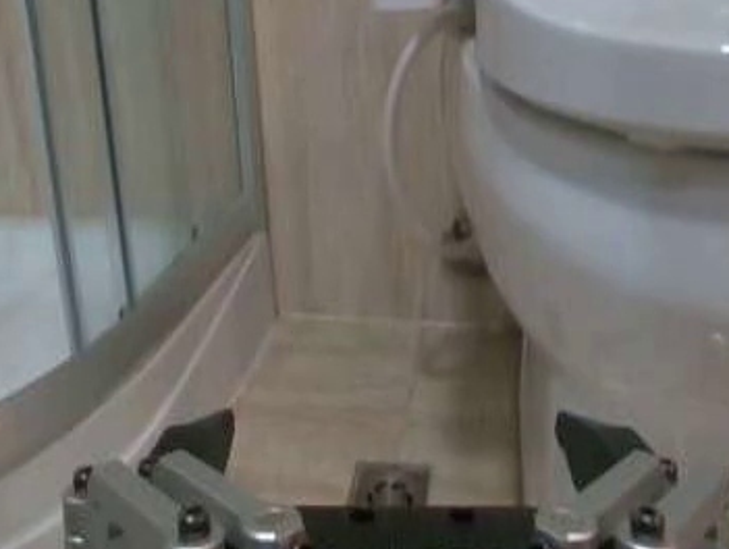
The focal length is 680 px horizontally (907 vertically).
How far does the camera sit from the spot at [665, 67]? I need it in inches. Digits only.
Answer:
14.3
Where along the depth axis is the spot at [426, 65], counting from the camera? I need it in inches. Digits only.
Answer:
41.4
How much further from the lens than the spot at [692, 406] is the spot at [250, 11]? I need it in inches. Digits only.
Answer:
24.4
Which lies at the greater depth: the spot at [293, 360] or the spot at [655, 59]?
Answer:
spot at [293, 360]
